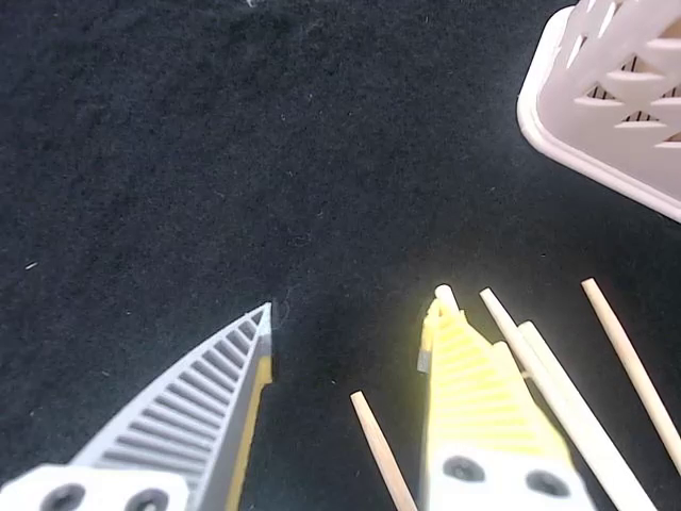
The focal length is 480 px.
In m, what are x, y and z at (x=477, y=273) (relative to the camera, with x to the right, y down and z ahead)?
(0.053, 0.009, 0.173)

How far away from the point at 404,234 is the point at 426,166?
0.092 feet

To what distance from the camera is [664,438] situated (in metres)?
0.166

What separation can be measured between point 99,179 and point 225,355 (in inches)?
3.43

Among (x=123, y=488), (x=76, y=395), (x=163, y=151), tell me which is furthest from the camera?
(x=163, y=151)

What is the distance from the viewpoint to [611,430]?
0.166m

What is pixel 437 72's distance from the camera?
0.623 ft

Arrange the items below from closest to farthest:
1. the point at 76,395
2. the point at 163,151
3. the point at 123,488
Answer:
the point at 123,488 < the point at 76,395 < the point at 163,151

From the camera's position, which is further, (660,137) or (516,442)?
(660,137)

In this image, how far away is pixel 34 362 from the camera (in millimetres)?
147

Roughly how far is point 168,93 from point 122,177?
0.035 metres

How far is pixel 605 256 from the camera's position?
18.1cm

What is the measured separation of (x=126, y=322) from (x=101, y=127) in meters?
0.068

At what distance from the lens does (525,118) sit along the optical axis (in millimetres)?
187

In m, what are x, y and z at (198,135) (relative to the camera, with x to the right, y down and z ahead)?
(-0.046, -0.040, 0.171)

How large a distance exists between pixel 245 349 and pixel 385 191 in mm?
85

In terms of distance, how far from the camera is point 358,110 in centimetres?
18.1

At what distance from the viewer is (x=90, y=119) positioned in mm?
167

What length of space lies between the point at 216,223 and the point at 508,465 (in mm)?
118

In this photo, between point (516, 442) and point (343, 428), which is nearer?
point (516, 442)

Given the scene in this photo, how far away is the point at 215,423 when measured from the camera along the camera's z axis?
92 millimetres

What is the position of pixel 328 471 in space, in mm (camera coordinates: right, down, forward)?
(0, 69, 151)

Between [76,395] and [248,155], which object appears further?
[248,155]
